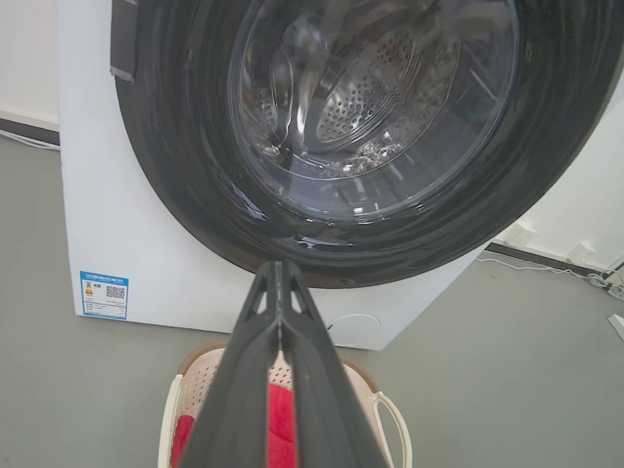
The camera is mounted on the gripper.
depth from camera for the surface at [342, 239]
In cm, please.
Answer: 44.8 centimeters
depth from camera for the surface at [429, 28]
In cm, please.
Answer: 34.2 centimeters
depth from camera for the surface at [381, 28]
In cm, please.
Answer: 33.3 centimeters
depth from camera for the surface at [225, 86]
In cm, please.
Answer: 32.3 centimeters
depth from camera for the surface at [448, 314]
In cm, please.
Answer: 97.2 centimeters
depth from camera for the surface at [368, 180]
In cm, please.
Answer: 44.0 centimeters
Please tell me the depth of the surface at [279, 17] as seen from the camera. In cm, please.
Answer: 29.9 centimeters
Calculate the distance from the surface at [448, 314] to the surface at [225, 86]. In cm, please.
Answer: 90.3 centimeters
